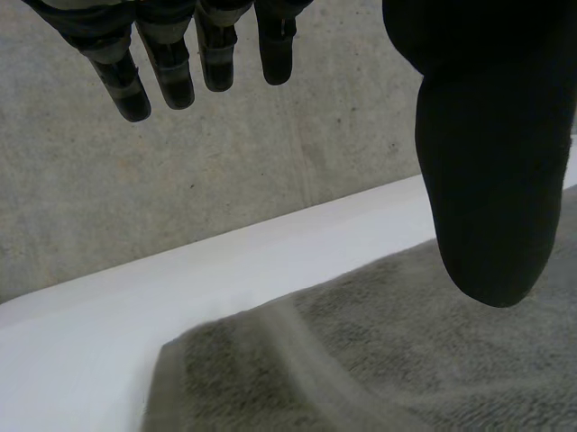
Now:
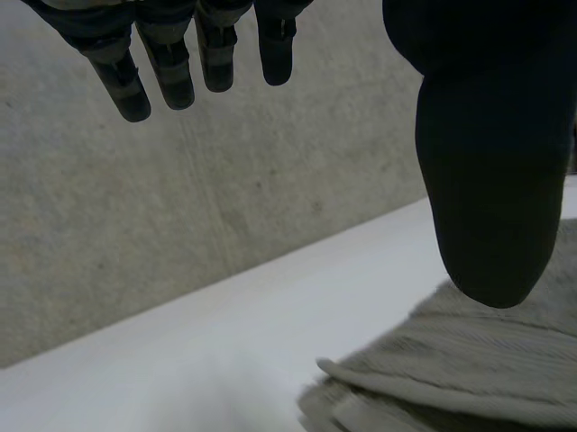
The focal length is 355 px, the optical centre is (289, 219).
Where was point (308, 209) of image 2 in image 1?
[385, 149]
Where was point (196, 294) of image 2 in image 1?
[275, 221]
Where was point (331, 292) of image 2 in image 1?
[414, 220]
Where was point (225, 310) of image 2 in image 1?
[308, 232]
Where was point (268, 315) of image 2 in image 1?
[353, 236]
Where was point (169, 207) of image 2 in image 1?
[255, 136]
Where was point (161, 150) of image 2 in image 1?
[251, 79]
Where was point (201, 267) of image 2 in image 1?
[280, 196]
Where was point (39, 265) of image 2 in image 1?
[141, 179]
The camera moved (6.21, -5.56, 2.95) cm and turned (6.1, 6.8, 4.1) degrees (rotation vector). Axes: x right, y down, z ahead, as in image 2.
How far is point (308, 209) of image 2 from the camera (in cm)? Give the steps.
Same point in image 1: (385, 149)
Lens distortion: small
With the camera's turn undone = (385, 149) rotated by (-6.1, -6.8, -4.1) degrees = (336, 184)
Shift in x = 336 - 308 = 28 px
Pixels from centre = 336 - 289 = 47 px
Depth = (focal length * move right - pixels from centre * move ahead) / shift = (355 * 6.21 - 47 * 2.95) / 28 = (2204.55 - 138.65) / 28 = 2065.9 / 28 = 73.8 cm
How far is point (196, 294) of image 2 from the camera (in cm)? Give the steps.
Same point in image 1: (275, 221)
Lens distortion: small
With the camera's turn undone = (275, 221) rotated by (-6.1, -6.8, -4.1) degrees = (234, 262)
Shift in x = 234 - 196 = 38 px
Pixels from centre = 234 - 289 = -55 px
Depth = (focal length * move right - pixels from centre * move ahead) / shift = (355 * 6.21 - (-55) * 2.95) / 38 = (2204.55 - (-162.25)) / 38 = 2366.8 / 38 = 62.3 cm
